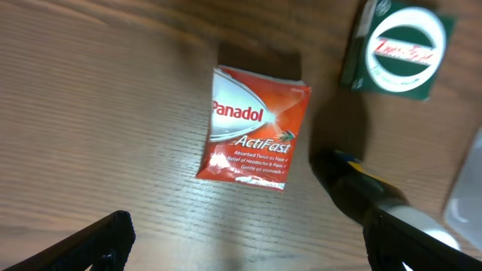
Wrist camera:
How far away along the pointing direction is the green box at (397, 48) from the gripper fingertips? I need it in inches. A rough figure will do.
5

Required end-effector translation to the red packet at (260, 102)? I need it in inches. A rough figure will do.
1 right, 1 up and 4 forward

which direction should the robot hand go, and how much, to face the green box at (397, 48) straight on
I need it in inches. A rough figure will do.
4 right and 2 up

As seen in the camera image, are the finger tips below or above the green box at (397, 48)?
below

